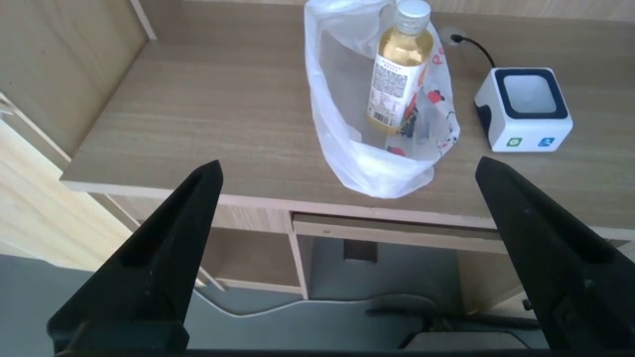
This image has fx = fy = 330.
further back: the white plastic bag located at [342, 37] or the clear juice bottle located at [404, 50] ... the white plastic bag
